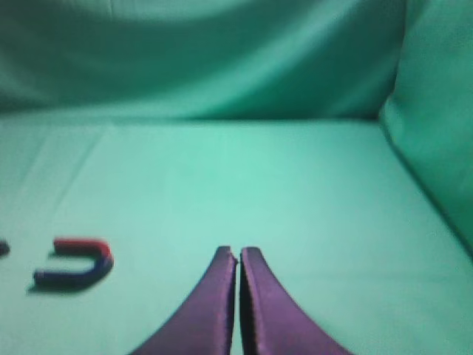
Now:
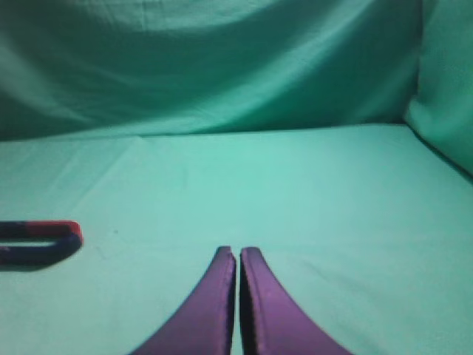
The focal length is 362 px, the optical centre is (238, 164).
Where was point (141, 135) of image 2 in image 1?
[113, 119]
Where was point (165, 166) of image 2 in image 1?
[142, 164]
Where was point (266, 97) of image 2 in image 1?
[245, 87]
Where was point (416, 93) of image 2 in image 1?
[392, 92]
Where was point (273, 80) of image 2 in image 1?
[253, 70]
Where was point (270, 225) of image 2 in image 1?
hidden
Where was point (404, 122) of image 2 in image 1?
[378, 119]
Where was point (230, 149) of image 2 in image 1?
[207, 145]
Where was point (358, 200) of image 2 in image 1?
[328, 221]
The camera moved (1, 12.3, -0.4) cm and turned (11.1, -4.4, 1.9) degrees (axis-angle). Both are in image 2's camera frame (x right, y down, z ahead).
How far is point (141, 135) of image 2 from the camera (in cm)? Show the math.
Match in image 1: (113, 119)
Lens distortion: small
Without the rotation = (113, 119) rotated by (-11.1, 4.4, -1.9) degrees = (144, 193)
Shift in y = 193 - 135 = 58 px
Pixels from centre = 193 - 164 = 29 px
Depth = (focal length * move down - pixels from centre * move ahead) / shift = (362 * 12.3 - 29 * (-0.4)) / 58 = (4452.6 - (-11.6)) / 58 = 4464.2 / 58 = 77.0 cm
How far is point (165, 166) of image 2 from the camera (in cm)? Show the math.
Match in image 1: (142, 164)
Lens distortion: small
Without the rotation = (142, 164) rotated by (-11.1, 4.4, -1.9) degrees = (171, 237)
Shift in y = 237 - 166 = 71 px
Pixels from centre = 237 - 164 = 73 px
Depth = (focal length * move down - pixels from centre * move ahead) / shift = (362 * 12.3 - 73 * (-0.4)) / 71 = (4452.6 - (-29.2)) / 71 = 4481.8 / 71 = 63.1 cm
